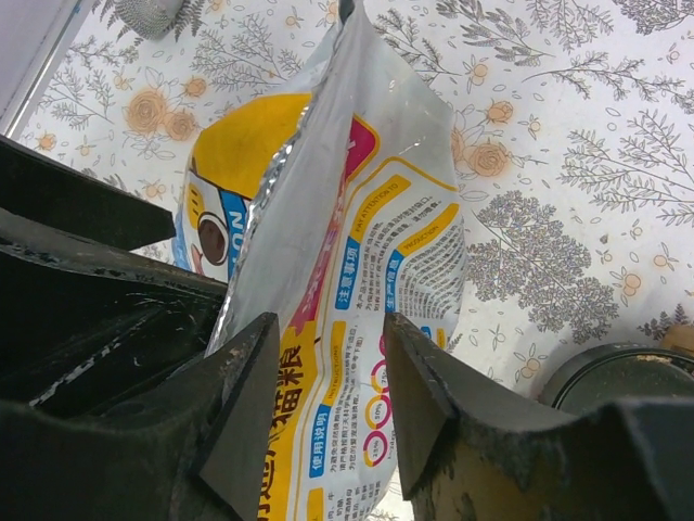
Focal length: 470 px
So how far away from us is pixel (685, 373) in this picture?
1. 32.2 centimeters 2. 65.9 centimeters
1. 32.2 centimeters

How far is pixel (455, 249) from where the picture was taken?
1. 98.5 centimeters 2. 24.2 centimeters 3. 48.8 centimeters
2. 24.2 centimeters

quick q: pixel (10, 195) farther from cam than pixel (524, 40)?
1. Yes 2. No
2. No

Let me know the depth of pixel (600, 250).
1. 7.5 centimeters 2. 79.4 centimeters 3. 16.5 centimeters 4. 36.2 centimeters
4. 36.2 centimeters

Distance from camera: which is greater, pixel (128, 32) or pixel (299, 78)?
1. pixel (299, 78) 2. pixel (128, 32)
2. pixel (128, 32)

